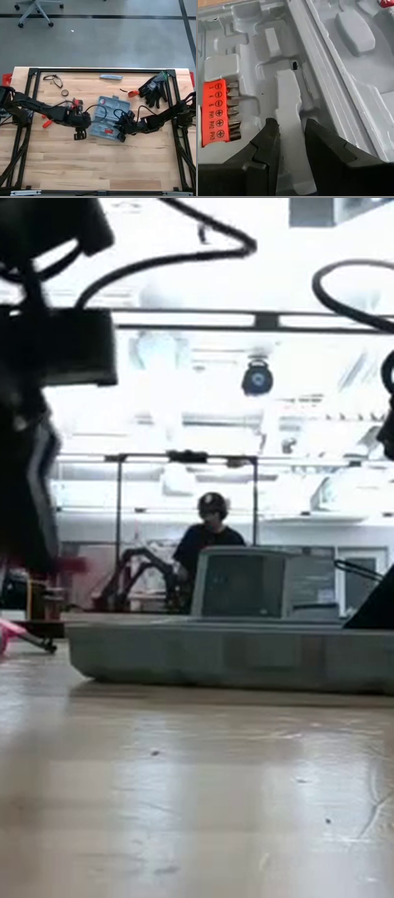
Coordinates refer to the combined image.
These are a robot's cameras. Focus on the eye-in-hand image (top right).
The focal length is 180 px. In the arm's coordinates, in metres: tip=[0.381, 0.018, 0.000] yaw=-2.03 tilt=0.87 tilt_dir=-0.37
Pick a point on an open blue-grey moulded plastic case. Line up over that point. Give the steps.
Open blue-grey moulded plastic case: pixel (261, 60)
Spot straight below the gripper: (295, 128)
Gap right in the picture ≈ -0.025 m
Gap up in the picture ≈ 0.061 m
Picture right, in the arm's axes = (cos(yaw), sin(yaw)) = (cos(-2.03), sin(-2.03)) = (-0.443, -0.896)
Picture up, in the arm's axes = (-sin(yaw), cos(yaw)) = (0.896, -0.443)
Move = gap right * picture right + gap up * picture up = -0.025 * (-0.443, -0.896) + 0.061 * (0.896, -0.443) = (0.066, -0.005) m
Target = tip + move = (0.381, 0.018) + (0.066, -0.005) = (0.447, 0.013) m
Length of the move = sqrt(0.066^2 + (-0.005)^2) = 0.066 m
Lined up before moving (within 0.02 m)? 0.066 >= 0.02, so no
